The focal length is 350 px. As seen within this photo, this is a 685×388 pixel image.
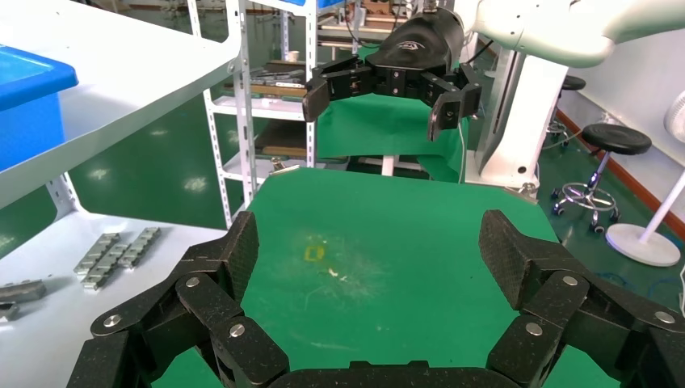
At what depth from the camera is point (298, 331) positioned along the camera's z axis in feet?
1.469

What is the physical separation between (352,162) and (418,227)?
2.028 metres

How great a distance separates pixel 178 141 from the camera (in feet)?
8.738

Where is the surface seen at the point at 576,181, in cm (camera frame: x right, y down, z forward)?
(166.0, -12.2, 248.6)

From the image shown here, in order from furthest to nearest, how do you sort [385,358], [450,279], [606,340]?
[450,279]
[385,358]
[606,340]

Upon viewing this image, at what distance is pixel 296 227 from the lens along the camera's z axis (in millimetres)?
617

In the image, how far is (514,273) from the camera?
12.7cm

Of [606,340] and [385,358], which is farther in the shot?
[385,358]

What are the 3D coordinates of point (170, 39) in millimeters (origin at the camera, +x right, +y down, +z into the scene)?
(-271, -249, 544)

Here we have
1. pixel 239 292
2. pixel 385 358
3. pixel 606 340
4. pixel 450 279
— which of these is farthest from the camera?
pixel 450 279

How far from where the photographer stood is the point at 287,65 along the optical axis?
1.709 meters

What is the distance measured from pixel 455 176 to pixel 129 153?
88.45 inches

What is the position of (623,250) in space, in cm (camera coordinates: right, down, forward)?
(151.4, 28.4, 188.4)

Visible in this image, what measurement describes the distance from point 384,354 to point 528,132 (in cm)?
157.8

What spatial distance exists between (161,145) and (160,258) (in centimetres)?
220.6

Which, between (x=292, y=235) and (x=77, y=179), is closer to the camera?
(x=292, y=235)

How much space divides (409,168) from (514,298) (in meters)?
2.258

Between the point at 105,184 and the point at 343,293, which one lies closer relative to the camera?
the point at 343,293

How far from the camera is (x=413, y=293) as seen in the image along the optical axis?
512 millimetres

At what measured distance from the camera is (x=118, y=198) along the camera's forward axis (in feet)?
6.643

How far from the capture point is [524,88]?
158.2cm

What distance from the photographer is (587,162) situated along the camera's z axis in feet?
9.056

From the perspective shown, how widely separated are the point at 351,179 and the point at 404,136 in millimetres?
637
